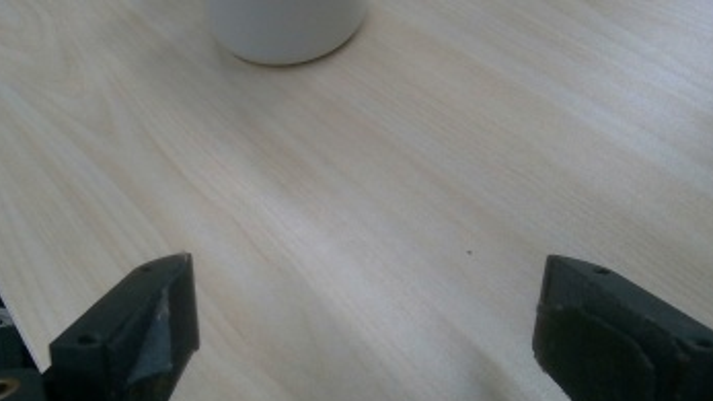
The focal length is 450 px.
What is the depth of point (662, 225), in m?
0.140
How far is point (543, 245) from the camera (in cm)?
14.1
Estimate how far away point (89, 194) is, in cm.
16.8
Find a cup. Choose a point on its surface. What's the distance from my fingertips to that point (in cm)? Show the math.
Where the fingertips would meet: at (359, 272), depth ~ 11.2 cm
Cup: at (274, 31), depth ~ 17.4 cm
Ahead = object depth - fingertip depth = 17.4 - 11.2 = 6.2 cm
Right of the fingertips ~ -2.8 cm
Down from the fingertips ~ -9.1 cm
Distance = sqrt(ahead**2 + right**2 + down**2) = sqrt(6.2**2 + (-2.8)**2 + (-9.1)**2) = 11.4 cm
